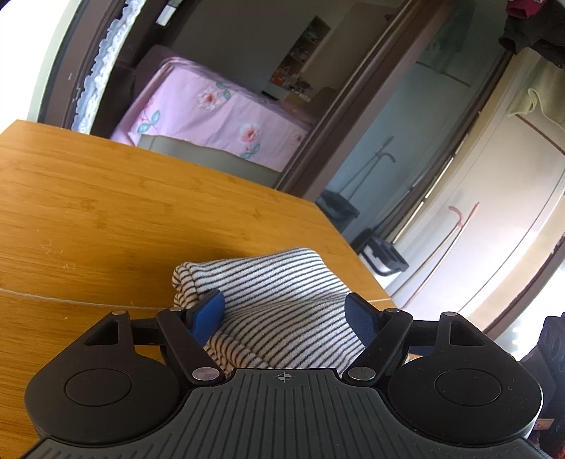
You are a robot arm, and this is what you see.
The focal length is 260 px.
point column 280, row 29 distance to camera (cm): 272
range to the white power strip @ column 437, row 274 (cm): no white power strip in view
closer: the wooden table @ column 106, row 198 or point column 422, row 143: wooden table @ column 106, row 198
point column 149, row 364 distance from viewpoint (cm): 6
